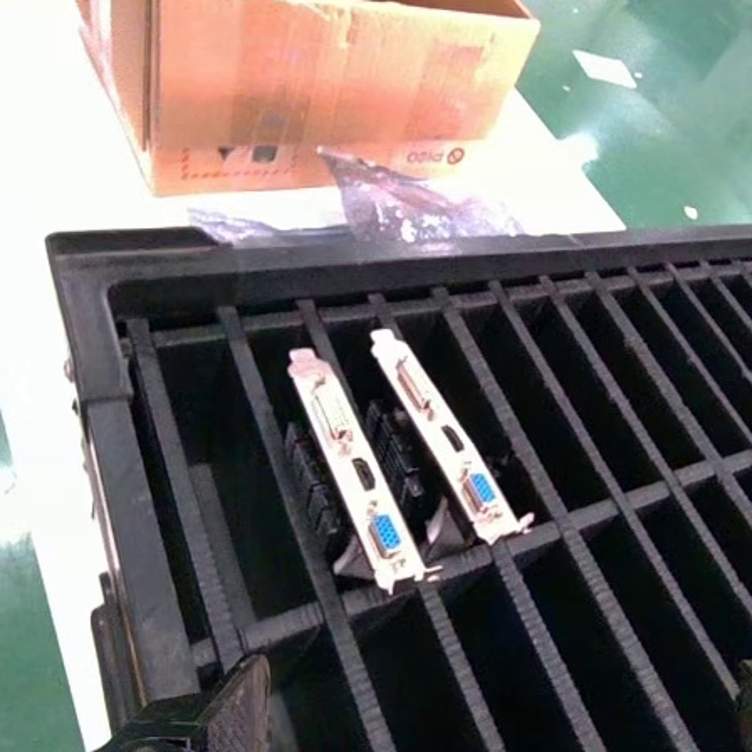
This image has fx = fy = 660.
Prompt: How far would I have to move to get from the container located at column 91, row 407 to the graphics cards located at column 351, row 474 in a straight line (centimeters)? Number only.
Response: 9.5

Prompt: Could you tell me the width of the graphics cards located at column 351, row 474 (centimeters)? Number only.
Response: 1.8

Prompt: What's the z-distance of the container located at column 91, row 407 from the camera (centimeters)? Number only.
Response: 23.2

Prompt: Looking at this photo, is the box located at column 309, row 71 or the graphics cards located at column 351, row 474 farther from where the picture was taken?
Response: box

